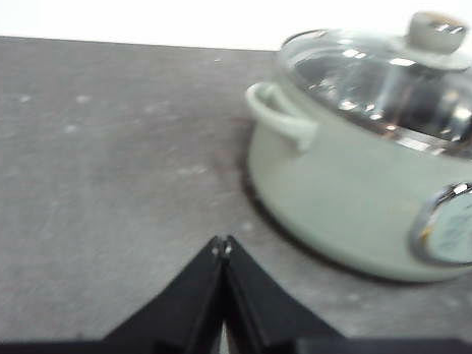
L/R offset to the pot @ (394, 153) ... 11.7 cm right
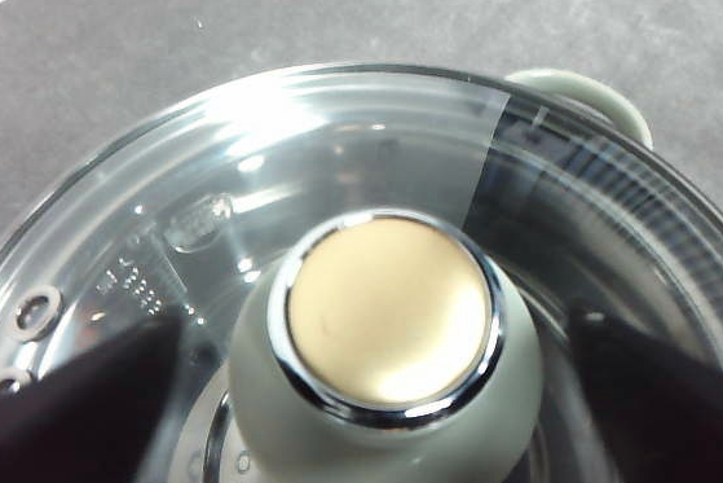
L/R offset to the lid @ (173, 220) ... 6.8 cm left
